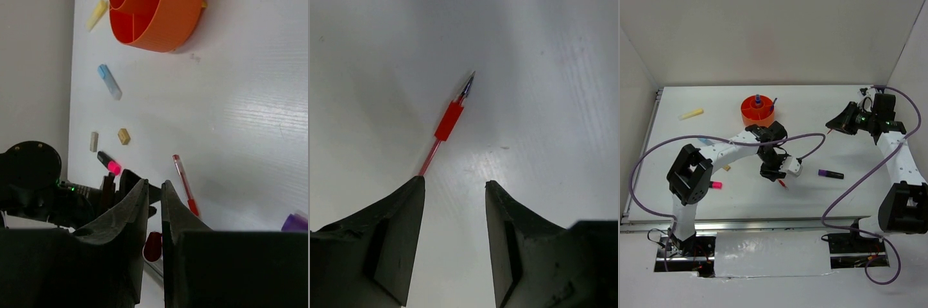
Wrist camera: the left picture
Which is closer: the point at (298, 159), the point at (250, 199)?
The point at (298, 159).

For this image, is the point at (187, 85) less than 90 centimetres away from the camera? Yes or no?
Yes.

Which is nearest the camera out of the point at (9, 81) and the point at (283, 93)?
The point at (283, 93).

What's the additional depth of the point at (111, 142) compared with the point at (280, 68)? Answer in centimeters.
About 34.3 centimetres.

